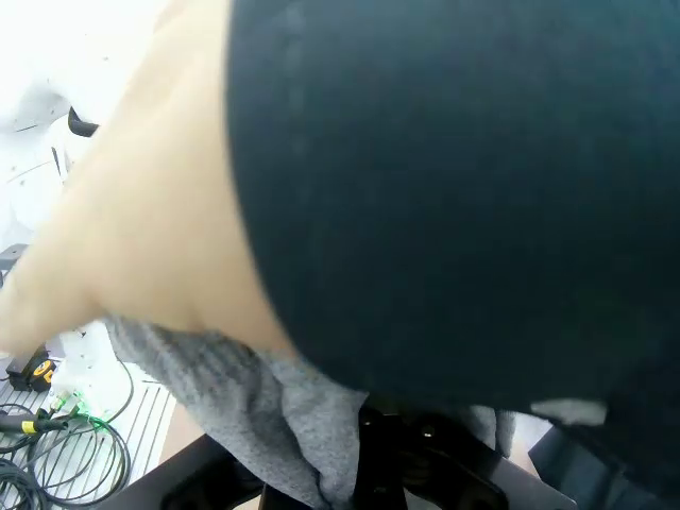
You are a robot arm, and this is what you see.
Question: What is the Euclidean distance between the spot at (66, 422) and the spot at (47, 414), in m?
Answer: 0.051 metres

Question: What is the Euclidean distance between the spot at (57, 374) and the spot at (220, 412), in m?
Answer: 0.863 metres

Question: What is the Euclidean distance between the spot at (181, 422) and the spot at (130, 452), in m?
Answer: 0.198 metres

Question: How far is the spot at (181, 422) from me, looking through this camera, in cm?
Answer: 56.2 centimetres

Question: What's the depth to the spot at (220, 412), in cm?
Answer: 7.0 centimetres

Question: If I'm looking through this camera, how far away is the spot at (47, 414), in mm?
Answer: 573 millimetres

